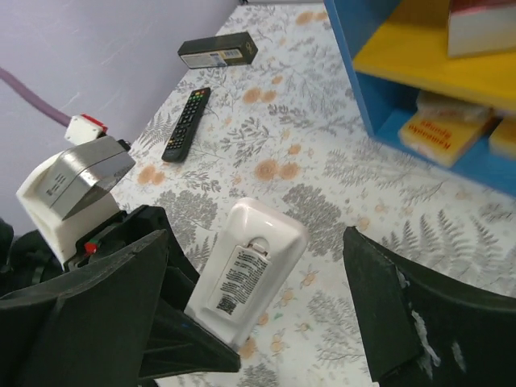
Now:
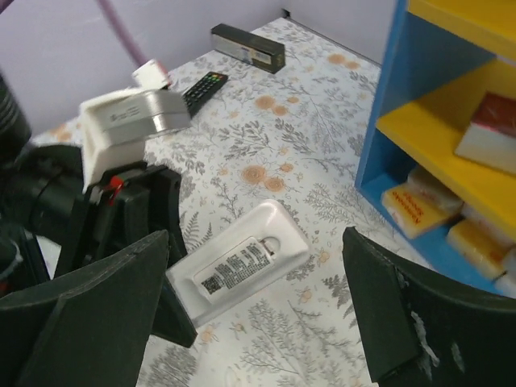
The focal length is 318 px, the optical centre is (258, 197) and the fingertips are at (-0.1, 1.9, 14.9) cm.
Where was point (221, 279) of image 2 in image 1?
[232, 296]
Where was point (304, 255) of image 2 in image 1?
[299, 242]
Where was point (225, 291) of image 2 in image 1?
[242, 307]
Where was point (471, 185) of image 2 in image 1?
[482, 83]
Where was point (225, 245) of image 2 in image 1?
[218, 263]
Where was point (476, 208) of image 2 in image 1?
[503, 105]
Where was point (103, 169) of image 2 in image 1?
[73, 241]
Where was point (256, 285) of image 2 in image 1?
[270, 290]
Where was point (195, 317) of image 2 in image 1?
[231, 340]
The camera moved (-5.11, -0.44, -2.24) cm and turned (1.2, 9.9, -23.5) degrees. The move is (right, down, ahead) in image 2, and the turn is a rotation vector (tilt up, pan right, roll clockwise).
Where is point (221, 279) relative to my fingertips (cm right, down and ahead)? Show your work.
Same point in image 1: (232, 296)
Lens distortion: small
With the camera's turn undone = (232, 296) rotated by (-1.2, -9.9, 23.5) degrees = (135, 276)
Parallax in x = 135 − 221 = -86 px
Pixels from centre = 135 − 258 = -123 px
Depth = (focal length × move right − pixels from centre × move ahead) ÷ parallax = (318 × (-5.11) − (-123) × (-2.24)) ÷ (-86) = (-1624.98 − 275.52) ÷ (-86) = -1900.5 ÷ (-86) = 22.1 cm
Right of the camera = (x − centre x) × depth ÷ focal length = (221 − 258) × 22.1 ÷ 318 = -2.6 cm
Down from the camera = (y − centre y) × depth ÷ focal length = (279 − 197) × 22.1 ÷ 318 = 5.7 cm
Offset = (right, down, depth) − fingertips = (-2.6, 5.7, 22.1) − (-0.1, 1.9, 14.9) = (-2.5, 3.8, 7.2) cm
Would the fingertips close on that exact spot? no
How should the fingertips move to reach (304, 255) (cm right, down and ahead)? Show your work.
Same point in image 1: (299, 242)
Lens distortion: small
With the camera's turn undone = (299, 242) rotated by (-1.2, -9.9, 23.5) degrees = (223, 250)
Parallax in x = 223 − 304 = -81 px
Pixels from centre = 223 − 258 = -35 px
Depth = (focal length × move right − pixels from centre × move ahead) ÷ parallax = (318 × (-5.11) − (-35) × (-2.24)) ÷ (-81) = (-1624.98 − 78.4) ÷ (-81) = -1703.38 ÷ (-81) = 21.0 cm
Right of the camera = (x − centre x) × depth ÷ focal length = (304 − 258) × 21.0 ÷ 318 = 3.0 cm
Down from the camera = (y − centre y) × depth ÷ focal length = (255 − 197) × 21.0 ÷ 318 = 3.8 cm
Offset = (right, down, depth) − fingertips = (3.0, 3.8, 21.0) − (-0.1, 1.9, 14.9) = (3.1, 1.9, 6.1) cm
Would the fingertips close on that exact spot? no
